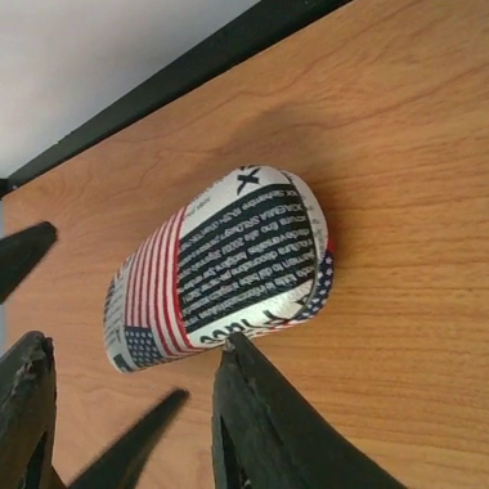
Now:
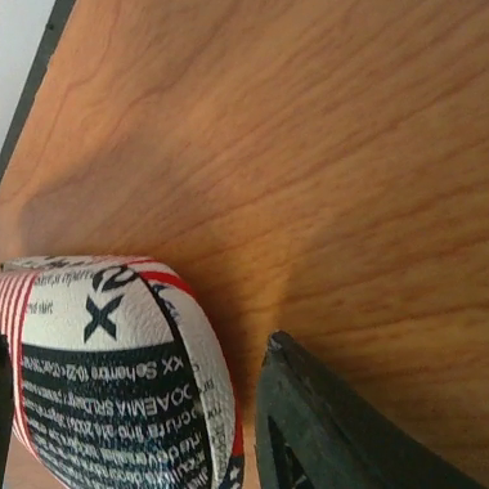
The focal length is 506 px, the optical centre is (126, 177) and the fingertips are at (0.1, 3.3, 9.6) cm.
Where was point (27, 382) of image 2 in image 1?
[187, 256]
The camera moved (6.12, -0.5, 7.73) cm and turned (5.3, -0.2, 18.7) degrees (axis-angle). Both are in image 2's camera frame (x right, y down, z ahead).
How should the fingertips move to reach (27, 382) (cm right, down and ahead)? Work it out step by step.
Same point in image 1: (187, 256)
Lens distortion: small
With the camera's turn undone = (187, 256) rotated by (-5.3, 0.2, -18.7) degrees = (220, 279)
Shift in x = 220 - 27 = 193 px
Pixels from centre = 220 - 126 = 94 px
Depth = (focal length · move right - pixels from centre · move ahead) / shift = (506 · 6.12 - 94 · 7.73) / 193 = (3096.72 - 726.62) / 193 = 2370.1 / 193 = 12.3 cm
Right of the camera = (x - centre x) · depth / focal length = (27 - 126) · 12.3 / 506 = -2.4 cm
Down from the camera = (y - centre y) · depth / focal length = (382 - 177) · 12.3 / 506 = 5.0 cm
Offset = (right, down, depth) - fingertips = (-2.4, 5.0, 12.3) - (0.1, 3.3, 9.6) = (-2.5, 1.7, 2.7) cm
Between the fingers? no
